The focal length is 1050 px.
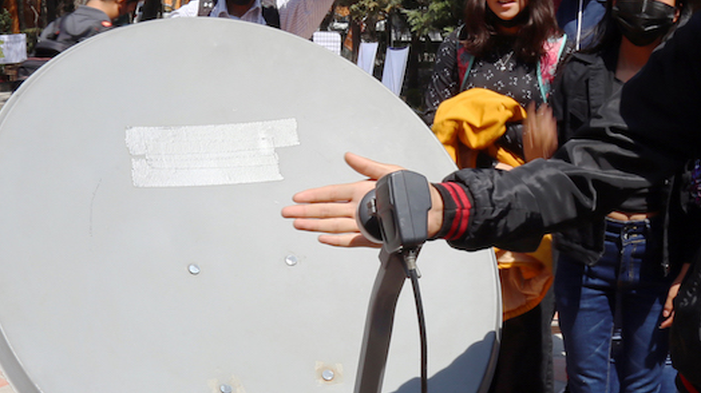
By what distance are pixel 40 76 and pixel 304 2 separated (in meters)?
2.35

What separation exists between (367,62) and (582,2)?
99.0 inches

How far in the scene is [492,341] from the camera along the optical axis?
191 cm

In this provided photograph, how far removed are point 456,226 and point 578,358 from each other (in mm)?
1702

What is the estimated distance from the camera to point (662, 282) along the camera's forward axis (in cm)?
303

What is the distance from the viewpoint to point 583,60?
10.7ft

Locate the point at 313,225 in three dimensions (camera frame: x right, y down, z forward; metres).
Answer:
(-0.05, 0.04, 1.53)

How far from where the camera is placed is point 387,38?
16319mm

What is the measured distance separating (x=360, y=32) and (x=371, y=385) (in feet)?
61.1

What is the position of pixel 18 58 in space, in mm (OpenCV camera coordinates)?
(-1668, -708, 5457)

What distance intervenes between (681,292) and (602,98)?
5.04 ft

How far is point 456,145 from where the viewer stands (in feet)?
11.7

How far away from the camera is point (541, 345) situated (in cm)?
382

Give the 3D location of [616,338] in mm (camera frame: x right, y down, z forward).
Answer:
(818, 436, 3197)

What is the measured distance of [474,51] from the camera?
375 centimetres

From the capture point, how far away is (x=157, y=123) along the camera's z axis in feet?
6.54

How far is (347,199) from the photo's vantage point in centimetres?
156

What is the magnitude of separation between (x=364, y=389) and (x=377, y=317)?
0.14m
